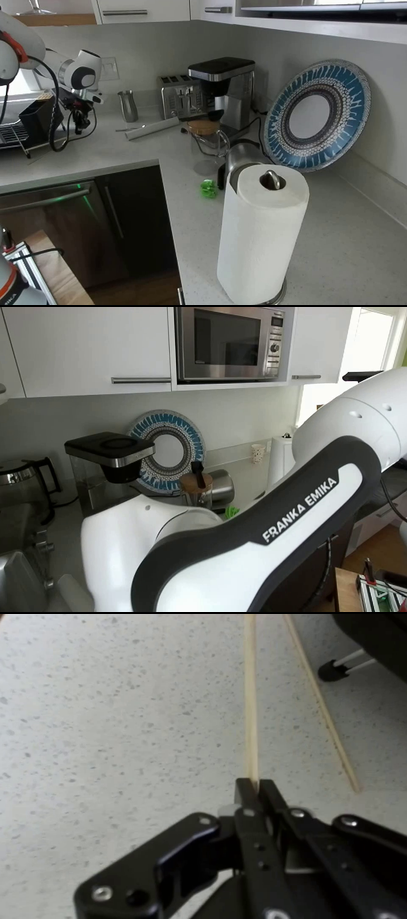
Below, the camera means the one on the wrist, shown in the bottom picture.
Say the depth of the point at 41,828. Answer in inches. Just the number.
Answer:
8.6
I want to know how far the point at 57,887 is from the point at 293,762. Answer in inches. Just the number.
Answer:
8.2
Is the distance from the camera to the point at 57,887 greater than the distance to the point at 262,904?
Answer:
yes
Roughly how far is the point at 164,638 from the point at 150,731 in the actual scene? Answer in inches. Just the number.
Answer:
2.9
